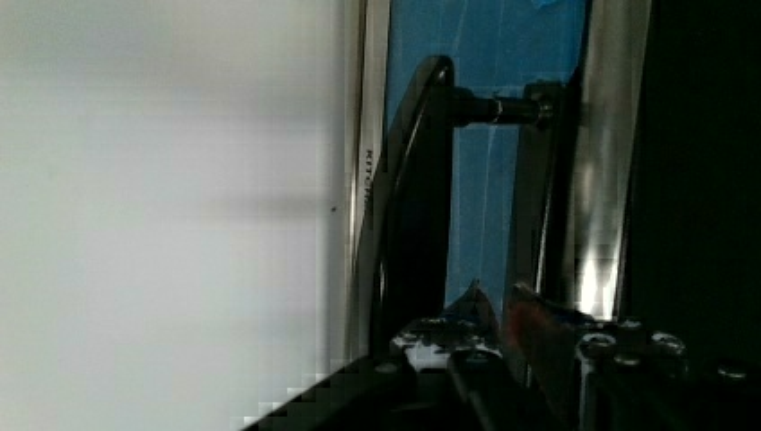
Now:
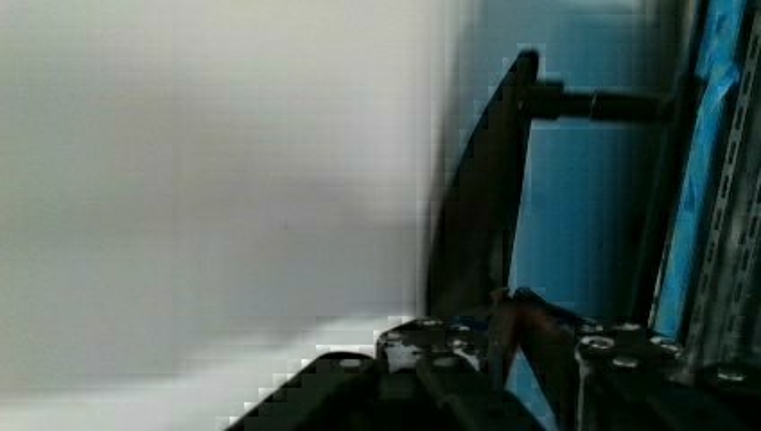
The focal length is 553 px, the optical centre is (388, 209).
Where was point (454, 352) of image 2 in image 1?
on the gripper
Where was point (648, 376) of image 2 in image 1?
on the gripper
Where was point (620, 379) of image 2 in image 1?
on the gripper
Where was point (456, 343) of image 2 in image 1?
on the gripper
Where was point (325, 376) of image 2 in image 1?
on the gripper
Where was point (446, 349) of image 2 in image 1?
on the gripper
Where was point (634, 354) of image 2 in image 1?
on the gripper
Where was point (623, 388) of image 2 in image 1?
on the gripper
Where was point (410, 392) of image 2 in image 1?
on the gripper
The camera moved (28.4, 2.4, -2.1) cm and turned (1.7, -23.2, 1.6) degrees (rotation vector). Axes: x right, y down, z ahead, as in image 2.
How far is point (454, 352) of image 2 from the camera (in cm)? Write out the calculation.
Match in image 1: it moves with the camera, so can't triangulate
Depth ~ 11.6 cm
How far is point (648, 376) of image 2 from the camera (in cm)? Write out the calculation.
Match in image 1: it moves with the camera, so can't triangulate
Depth ~ 10.6 cm
